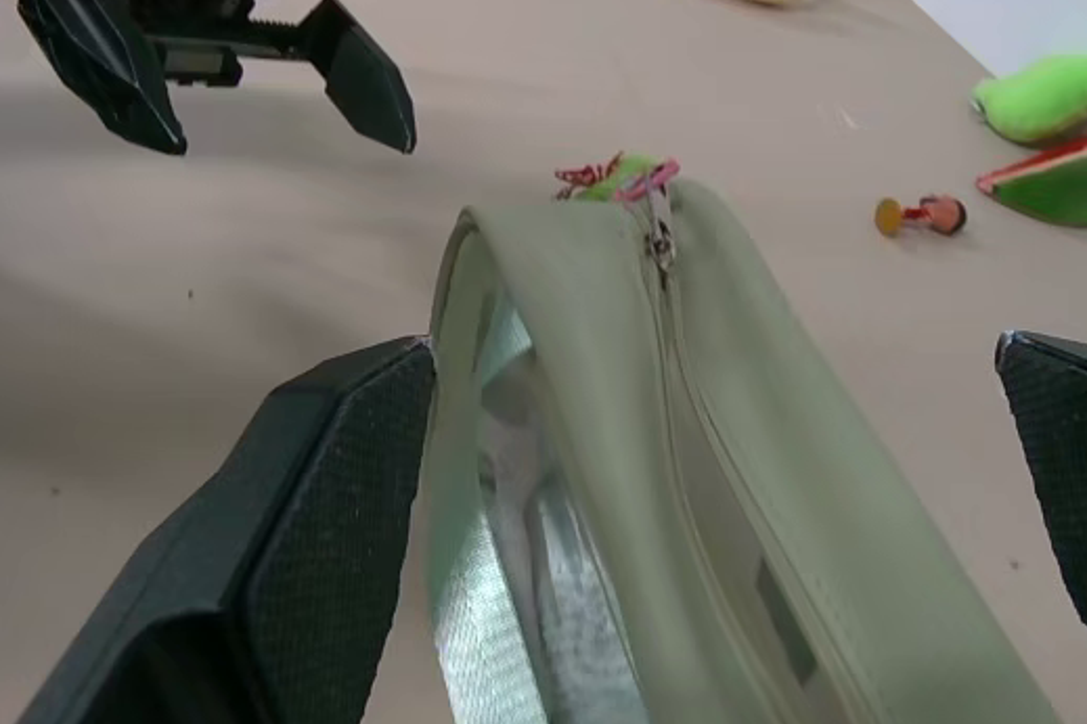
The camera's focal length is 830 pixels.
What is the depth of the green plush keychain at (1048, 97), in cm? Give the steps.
Actual span ~ 5.9 cm
Edge pixels: (1035, 63), (1062, 132)
Span in the image = sqrt((1062 - 1035)**2 + (132 - 63)**2) = 74 px
Depth = focal length * actual span / span in the image = 830 * 5.9 / 74 = 66.2 cm
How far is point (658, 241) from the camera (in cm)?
20.2
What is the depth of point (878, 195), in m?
0.555
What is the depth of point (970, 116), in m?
0.688
